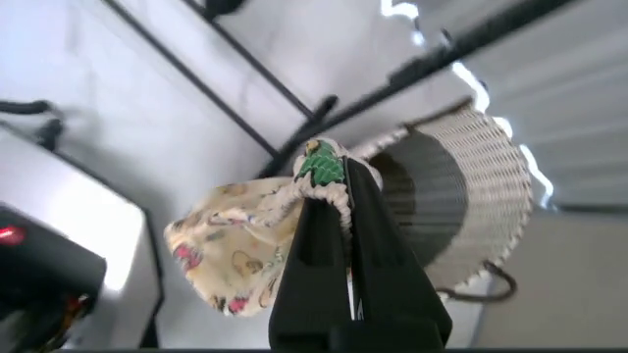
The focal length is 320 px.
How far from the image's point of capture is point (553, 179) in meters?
1.403

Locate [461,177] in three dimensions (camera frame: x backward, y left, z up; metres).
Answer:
(-0.796, -0.373, -0.004)

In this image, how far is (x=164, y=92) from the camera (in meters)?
0.785

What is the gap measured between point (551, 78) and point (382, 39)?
1.899 feet

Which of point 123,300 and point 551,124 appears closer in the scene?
point 123,300

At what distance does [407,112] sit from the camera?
3.732 feet

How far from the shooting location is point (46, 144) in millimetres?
498

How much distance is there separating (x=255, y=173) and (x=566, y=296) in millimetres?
1130

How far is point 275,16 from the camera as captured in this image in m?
0.942

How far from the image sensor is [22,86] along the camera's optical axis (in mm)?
661

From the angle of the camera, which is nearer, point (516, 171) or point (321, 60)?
point (516, 171)

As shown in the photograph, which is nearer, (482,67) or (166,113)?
(166,113)

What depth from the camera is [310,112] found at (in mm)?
955

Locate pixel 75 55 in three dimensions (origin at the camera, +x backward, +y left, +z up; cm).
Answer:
(-70.8, 53.3, 27.1)

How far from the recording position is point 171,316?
29.66 inches

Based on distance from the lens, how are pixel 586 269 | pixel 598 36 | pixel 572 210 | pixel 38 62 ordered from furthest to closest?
pixel 572 210
pixel 586 269
pixel 598 36
pixel 38 62

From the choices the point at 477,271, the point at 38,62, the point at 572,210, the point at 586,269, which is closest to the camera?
the point at 477,271

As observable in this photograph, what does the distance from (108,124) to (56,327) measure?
460mm

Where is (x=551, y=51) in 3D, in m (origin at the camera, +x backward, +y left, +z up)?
(-1.012, -0.767, 0.400)

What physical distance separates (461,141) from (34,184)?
773 mm

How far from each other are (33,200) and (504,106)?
4.654 feet

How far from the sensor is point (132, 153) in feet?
2.436

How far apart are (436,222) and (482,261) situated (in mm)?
237
